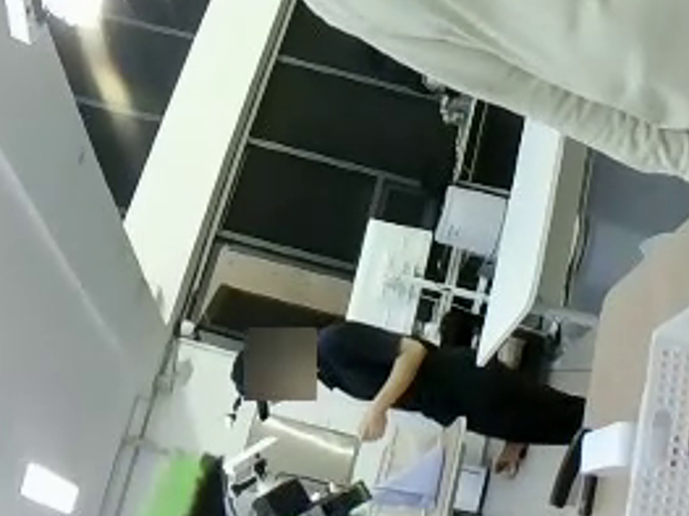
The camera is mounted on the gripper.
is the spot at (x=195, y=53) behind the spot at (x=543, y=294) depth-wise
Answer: yes
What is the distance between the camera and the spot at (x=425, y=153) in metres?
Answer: roughly 5.85 meters
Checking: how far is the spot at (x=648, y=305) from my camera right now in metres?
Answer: roughly 1.17 meters
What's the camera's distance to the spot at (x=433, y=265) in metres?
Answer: roughly 5.36 meters
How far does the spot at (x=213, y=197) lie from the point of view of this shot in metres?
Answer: roughly 5.58 meters
